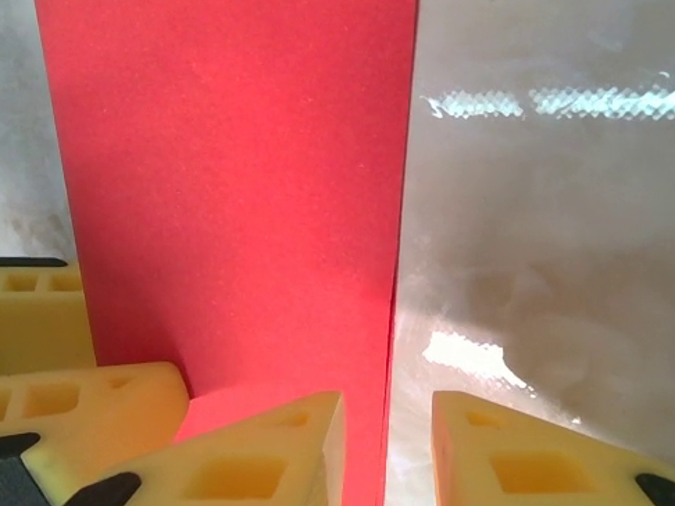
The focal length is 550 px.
fingertips to the red paper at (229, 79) along approach axis (cm):
3
Fingers up or down in cam image for the red paper:
up
end effector lateral offset to the red paper (cm):
3 to the left
